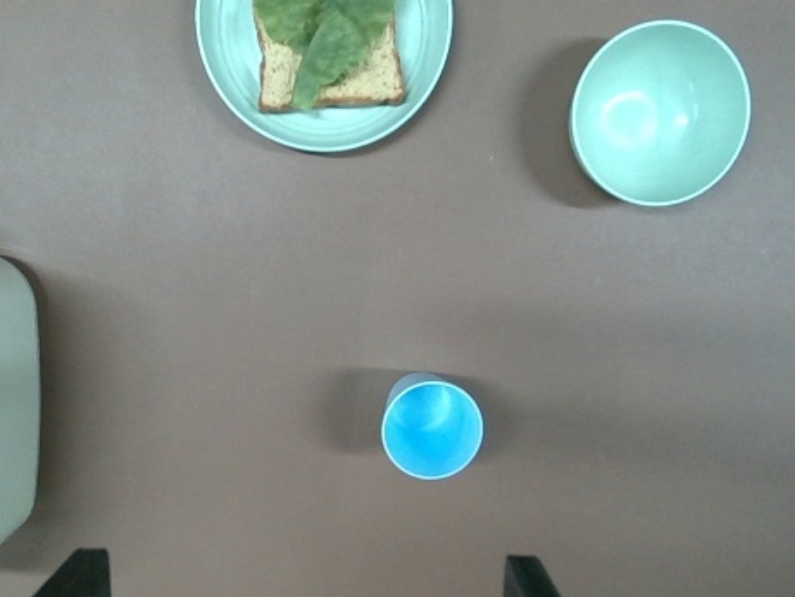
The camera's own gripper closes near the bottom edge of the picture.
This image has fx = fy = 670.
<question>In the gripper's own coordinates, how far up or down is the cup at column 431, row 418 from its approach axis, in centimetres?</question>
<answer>It's 4.4 centimetres down in the gripper's frame.</answer>
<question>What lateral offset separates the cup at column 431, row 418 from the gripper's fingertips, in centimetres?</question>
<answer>Estimate: 8.1 centimetres to the right.</answer>
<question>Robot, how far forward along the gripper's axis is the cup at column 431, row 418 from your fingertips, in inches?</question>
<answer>About 16.4 inches along the axis.</answer>
